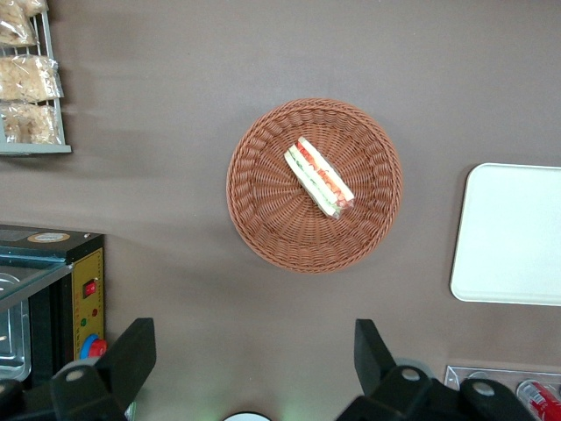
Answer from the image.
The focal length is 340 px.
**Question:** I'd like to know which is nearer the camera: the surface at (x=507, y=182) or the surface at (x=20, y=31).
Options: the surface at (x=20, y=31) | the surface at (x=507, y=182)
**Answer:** the surface at (x=20, y=31)

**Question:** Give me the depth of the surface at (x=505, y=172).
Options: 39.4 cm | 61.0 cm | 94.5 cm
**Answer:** 61.0 cm

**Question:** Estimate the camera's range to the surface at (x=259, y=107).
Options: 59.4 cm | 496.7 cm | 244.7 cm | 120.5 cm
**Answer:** 59.4 cm

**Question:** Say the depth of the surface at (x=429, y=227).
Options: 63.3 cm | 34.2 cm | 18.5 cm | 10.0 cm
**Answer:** 63.3 cm

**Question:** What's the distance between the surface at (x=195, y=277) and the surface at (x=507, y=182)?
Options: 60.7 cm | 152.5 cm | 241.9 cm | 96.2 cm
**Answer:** 60.7 cm

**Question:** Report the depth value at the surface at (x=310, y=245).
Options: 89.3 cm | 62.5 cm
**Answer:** 62.5 cm

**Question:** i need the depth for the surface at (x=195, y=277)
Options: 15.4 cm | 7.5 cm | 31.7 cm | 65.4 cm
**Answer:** 65.4 cm

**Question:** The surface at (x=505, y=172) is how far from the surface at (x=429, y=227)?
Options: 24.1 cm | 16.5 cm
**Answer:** 16.5 cm

